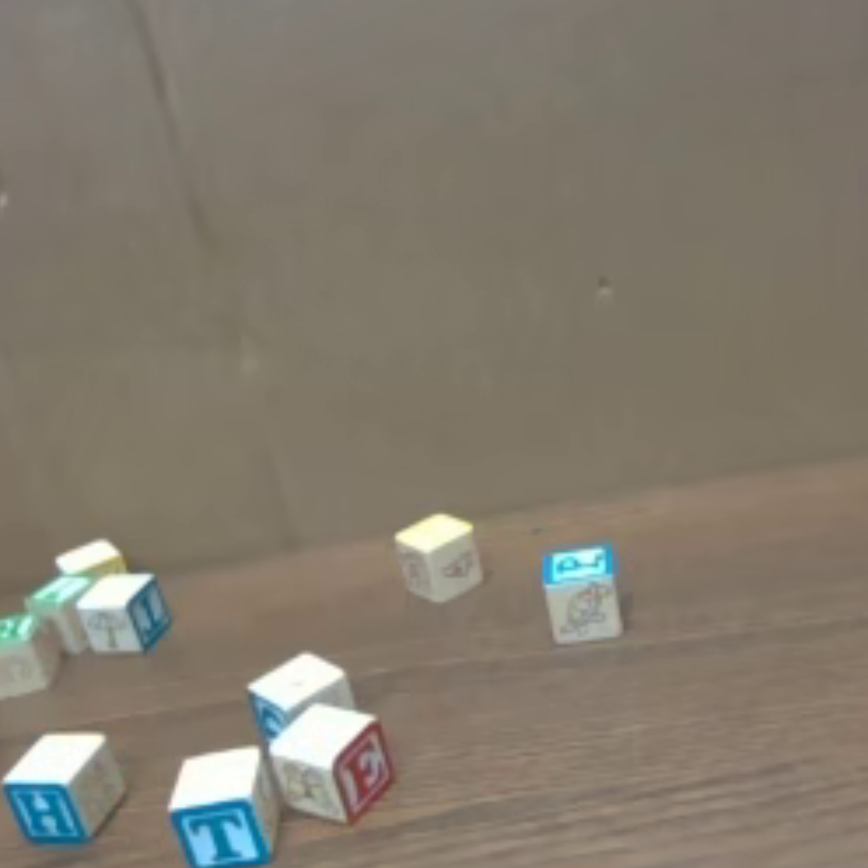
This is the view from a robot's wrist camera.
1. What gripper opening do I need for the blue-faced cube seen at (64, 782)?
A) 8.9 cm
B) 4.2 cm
B) 4.2 cm
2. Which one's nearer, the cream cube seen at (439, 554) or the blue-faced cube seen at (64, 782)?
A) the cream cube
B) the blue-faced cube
B) the blue-faced cube
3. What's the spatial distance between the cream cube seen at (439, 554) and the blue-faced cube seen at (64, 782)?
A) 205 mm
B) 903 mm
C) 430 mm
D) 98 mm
A) 205 mm
